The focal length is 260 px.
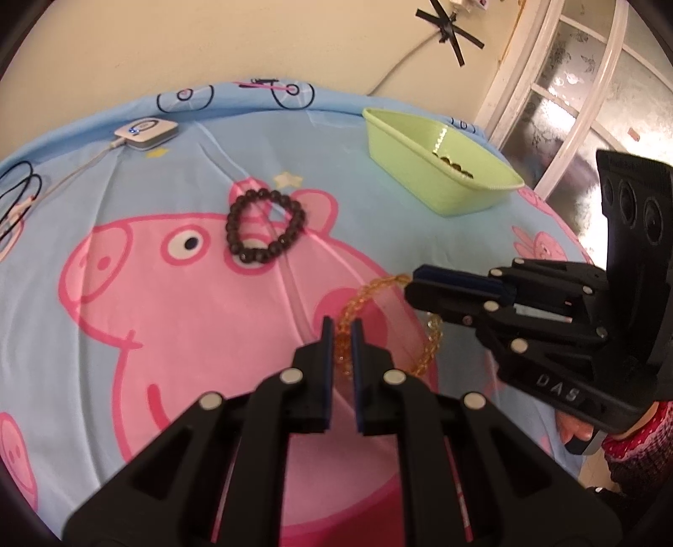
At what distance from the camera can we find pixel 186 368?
0.10m

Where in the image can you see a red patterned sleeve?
[631,446]

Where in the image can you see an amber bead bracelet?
(433, 341)

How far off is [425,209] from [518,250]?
124 mm

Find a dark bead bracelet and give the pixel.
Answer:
[258,257]

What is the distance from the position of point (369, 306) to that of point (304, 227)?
0.233 ft

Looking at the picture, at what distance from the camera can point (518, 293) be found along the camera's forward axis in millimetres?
125

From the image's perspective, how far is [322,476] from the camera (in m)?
0.08

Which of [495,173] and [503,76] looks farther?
[503,76]

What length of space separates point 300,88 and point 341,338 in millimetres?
362

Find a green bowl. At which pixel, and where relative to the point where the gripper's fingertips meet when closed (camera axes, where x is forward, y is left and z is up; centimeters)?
(421, 168), offset (8.7, -7.5, 12.6)

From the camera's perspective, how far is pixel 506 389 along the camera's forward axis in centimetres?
12.9

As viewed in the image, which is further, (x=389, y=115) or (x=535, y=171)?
(x=535, y=171)

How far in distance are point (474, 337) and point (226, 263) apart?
0.535ft

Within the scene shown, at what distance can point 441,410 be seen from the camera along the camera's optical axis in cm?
6.8

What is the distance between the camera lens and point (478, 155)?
30.3 centimetres

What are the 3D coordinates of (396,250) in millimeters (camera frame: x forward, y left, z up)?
(186, -41, 13)

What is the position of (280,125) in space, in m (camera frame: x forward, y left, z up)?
(0.290, 0.075, 0.182)

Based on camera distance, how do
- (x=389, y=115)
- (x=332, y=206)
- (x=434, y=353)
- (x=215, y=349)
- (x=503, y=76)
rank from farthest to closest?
(x=503, y=76), (x=389, y=115), (x=332, y=206), (x=434, y=353), (x=215, y=349)

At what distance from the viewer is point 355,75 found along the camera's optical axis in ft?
1.19

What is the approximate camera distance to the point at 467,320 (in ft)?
0.38
